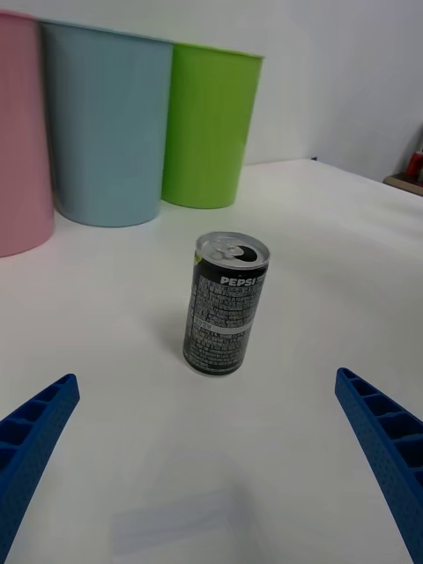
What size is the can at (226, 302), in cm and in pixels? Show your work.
Real size ≈ 11.3 cm
Opposite edges: (217, 376), (235, 232)
Apparent size = sqrt((235 - 217)^2 + (376 - 232)^2) = 145 px
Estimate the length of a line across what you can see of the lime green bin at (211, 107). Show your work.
Real size ≈ 21.7 cm
Opposite edges: (193, 206), (218, 50)
Apparent size = sqrt((218 - 193)^2 + (206 - 50)^2) = 158 px
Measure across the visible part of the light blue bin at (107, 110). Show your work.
Real size ≈ 22.2 cm
Opposite edges: (93, 225), (107, 32)
Apparent size = sqrt((107 - 93)^2 + (225 - 32)^2) = 194 px
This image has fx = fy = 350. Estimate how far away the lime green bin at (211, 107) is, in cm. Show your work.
Distance from the camera = focal length * real size / apparent size = 350 * 21.7 / 158 = 48.1 cm
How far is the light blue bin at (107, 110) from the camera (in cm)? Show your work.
Distance from the camera = focal length * real size / apparent size = 350 * 22.2 / 194 = 40.1 cm
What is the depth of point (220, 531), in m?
0.184
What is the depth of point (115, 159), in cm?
42.8
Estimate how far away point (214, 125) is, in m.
0.501
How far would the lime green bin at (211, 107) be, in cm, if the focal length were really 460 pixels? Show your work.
Distance from the camera = focal length * real size / apparent size = 460 * 21.7 / 158 = 63.2 cm
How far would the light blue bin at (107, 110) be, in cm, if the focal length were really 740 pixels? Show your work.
Distance from the camera = focal length * real size / apparent size = 740 * 22.2 / 194 = 84.7 cm
